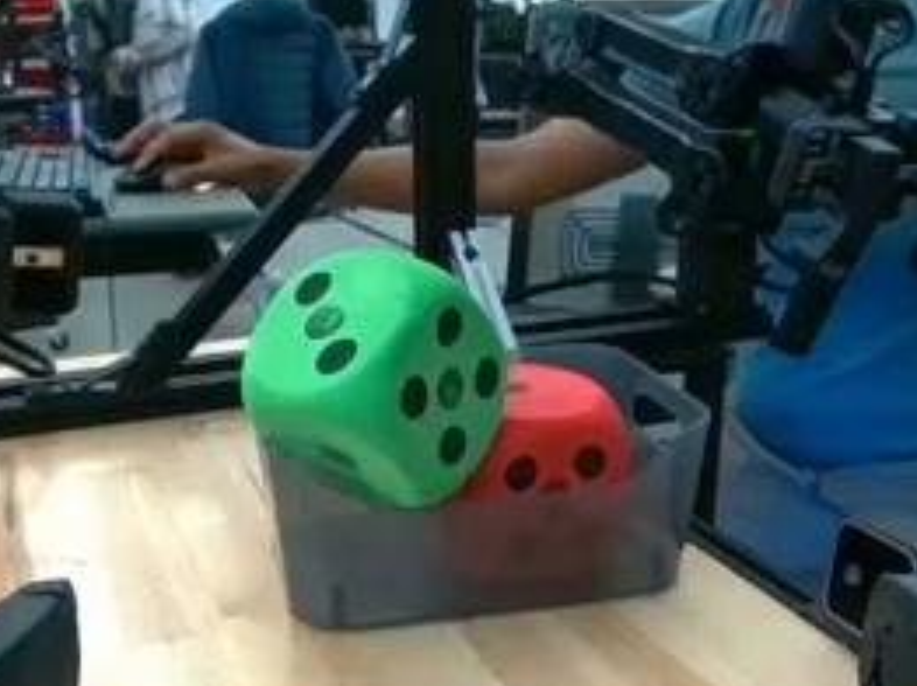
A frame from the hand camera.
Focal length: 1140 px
Q1. Would the green die located at (372, 362) make it through a 5.9 cm-wide passage? Format: JSON
A1. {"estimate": false}

